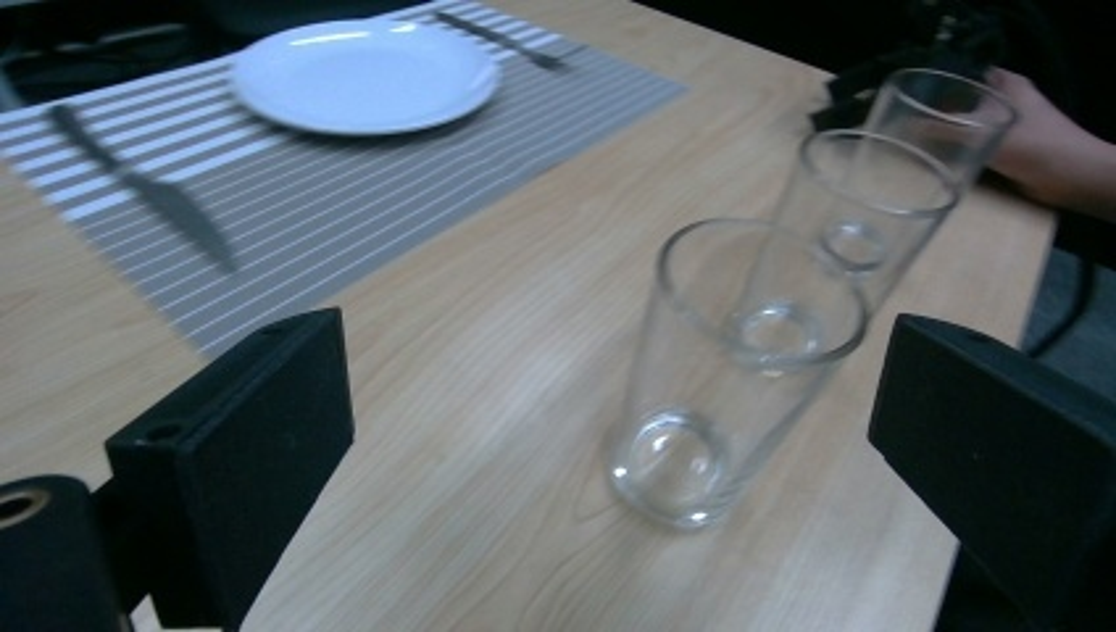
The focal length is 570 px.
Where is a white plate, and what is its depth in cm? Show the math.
Location: (354, 75)
Edges: (232, 76), (498, 76)
Size in pixels = 498 − 232 = 266 px
Real size ≈ 20.0 cm
Distance = focal length × real size / size in pixels = 570 × 20.0 / 266 = 42.9 cm
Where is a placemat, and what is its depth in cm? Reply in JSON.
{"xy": [322, 204], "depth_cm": 35.5}
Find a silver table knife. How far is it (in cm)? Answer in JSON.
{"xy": [164, 196], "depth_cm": 34.7}
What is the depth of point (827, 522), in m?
0.239
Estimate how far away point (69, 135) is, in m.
0.380
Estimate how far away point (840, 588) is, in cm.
22.1
